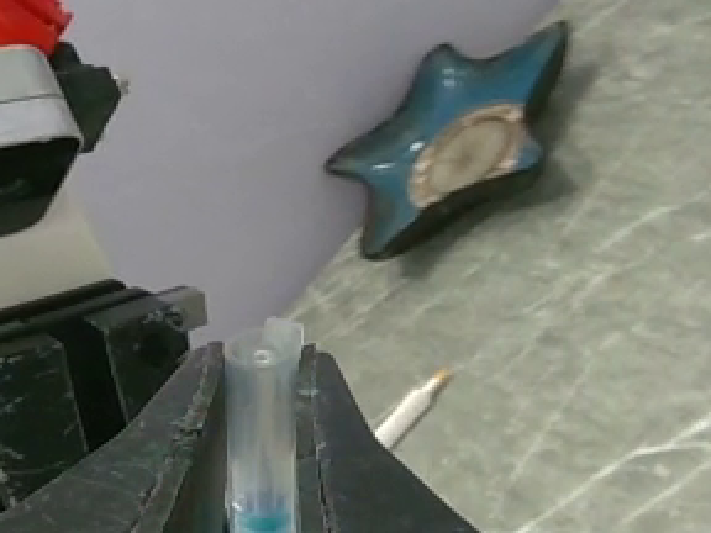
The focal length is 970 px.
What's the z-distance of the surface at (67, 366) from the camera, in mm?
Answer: ~201 millimeters.
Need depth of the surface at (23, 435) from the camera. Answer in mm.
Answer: ~193 millimeters.
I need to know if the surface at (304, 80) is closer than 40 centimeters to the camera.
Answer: No.
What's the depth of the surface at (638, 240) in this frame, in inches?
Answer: ~22.6 inches.
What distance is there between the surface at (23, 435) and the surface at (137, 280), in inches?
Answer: ~22.1 inches.
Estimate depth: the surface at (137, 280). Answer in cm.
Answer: ~74.3 centimeters.
